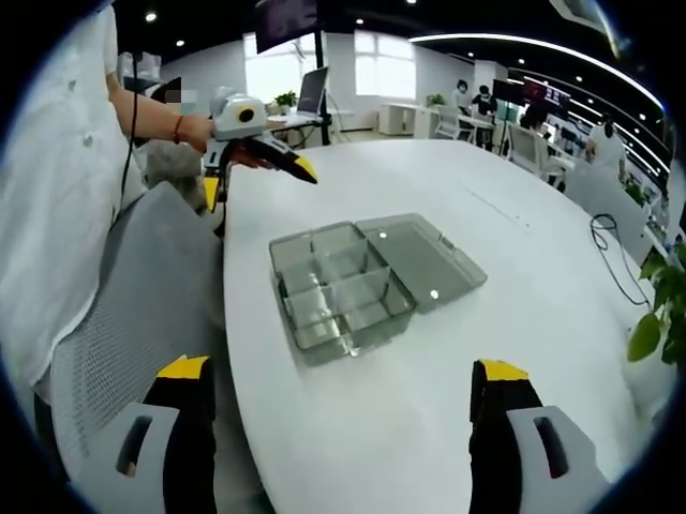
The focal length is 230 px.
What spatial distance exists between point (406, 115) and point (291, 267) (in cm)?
508.0

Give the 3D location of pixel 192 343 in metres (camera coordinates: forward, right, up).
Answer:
(0.198, -0.167, -0.090)

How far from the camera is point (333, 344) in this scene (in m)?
0.183

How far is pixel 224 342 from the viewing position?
0.802 feet

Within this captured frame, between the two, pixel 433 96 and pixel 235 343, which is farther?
pixel 433 96

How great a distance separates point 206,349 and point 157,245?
14.3cm

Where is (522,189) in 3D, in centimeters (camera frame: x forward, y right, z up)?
(55.2, 59.4, 24.2)

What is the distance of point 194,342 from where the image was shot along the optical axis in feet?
0.662

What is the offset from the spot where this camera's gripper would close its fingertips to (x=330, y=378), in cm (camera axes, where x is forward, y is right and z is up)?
(7.0, -1.7, -5.0)

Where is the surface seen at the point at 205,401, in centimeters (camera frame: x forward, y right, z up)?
(6.6, -5.6, -5.7)

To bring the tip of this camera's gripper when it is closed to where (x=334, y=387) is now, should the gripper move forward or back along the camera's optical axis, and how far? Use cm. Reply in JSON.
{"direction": "forward", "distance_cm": 6.3}

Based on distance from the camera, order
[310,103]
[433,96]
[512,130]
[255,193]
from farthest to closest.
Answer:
1. [433,96]
2. [512,130]
3. [310,103]
4. [255,193]

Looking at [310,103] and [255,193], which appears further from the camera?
[310,103]

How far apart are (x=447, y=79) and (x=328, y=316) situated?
654.3cm

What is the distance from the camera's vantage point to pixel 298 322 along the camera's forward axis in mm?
237

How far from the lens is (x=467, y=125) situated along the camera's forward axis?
267.7 centimetres

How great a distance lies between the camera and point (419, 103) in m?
4.309

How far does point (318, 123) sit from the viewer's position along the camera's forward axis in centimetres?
81.8

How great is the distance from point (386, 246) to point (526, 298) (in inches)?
8.93

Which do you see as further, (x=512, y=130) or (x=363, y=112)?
(x=363, y=112)

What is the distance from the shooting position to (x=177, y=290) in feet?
0.721

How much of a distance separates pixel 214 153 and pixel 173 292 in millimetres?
204

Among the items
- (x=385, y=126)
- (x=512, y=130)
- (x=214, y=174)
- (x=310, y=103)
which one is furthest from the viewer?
(x=385, y=126)

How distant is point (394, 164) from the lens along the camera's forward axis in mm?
628

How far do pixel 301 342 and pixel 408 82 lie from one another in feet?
19.361

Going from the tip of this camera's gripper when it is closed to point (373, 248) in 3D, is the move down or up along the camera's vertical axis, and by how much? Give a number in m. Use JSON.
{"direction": "up", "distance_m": 0.077}

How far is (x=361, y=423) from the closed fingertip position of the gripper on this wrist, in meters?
0.089
